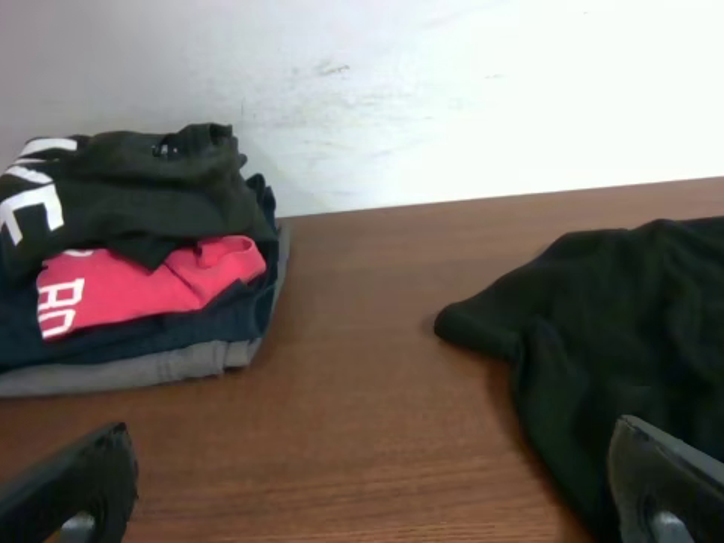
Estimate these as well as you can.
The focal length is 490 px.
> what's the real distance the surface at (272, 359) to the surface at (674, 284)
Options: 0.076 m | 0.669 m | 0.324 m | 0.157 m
0.324 m
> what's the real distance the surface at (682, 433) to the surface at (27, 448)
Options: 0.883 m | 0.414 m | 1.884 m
0.414 m
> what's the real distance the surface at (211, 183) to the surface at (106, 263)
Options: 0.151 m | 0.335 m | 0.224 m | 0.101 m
0.101 m
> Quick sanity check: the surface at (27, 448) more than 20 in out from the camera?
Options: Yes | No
No
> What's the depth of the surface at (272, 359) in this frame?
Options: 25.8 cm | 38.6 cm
38.6 cm
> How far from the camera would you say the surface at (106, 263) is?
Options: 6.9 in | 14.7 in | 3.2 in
14.7 in
